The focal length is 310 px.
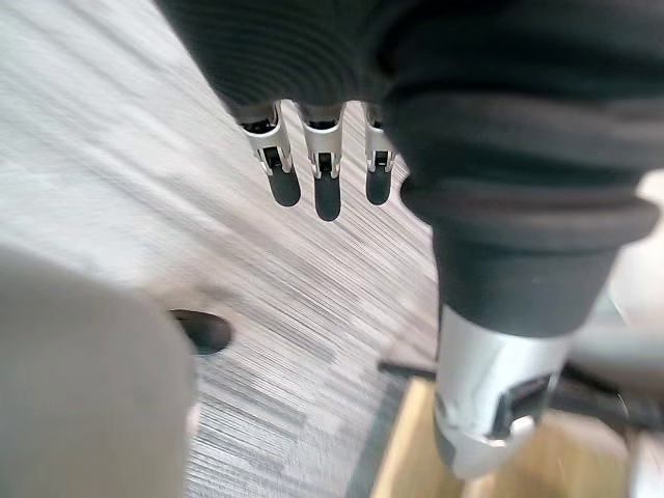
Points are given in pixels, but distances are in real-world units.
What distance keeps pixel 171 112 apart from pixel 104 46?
0.137 meters

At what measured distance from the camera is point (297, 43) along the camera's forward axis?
0.061m

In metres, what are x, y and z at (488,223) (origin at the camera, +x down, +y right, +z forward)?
(-0.007, 0.029, 0.061)

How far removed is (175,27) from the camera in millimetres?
62

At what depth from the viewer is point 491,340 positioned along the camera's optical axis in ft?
0.244

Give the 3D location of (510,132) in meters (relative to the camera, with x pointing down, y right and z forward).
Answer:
(-0.021, 0.029, 0.052)

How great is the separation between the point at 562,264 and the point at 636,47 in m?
0.036

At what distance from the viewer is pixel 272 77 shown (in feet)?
0.237

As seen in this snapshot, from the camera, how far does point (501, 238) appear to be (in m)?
0.061

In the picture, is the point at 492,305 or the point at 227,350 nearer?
the point at 492,305

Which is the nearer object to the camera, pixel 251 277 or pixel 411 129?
pixel 411 129

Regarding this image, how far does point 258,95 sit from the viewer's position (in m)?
0.081

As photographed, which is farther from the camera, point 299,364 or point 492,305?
point 299,364

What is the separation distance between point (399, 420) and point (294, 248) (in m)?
0.383

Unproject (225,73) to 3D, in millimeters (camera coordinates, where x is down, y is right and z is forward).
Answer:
(-43, -27, 74)

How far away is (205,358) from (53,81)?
0.488m

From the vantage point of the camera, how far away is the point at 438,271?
8.1 centimetres

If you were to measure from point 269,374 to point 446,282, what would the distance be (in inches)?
21.80

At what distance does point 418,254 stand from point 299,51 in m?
0.763

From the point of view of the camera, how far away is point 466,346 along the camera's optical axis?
0.257 ft

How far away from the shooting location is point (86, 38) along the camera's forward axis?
1.651 ft
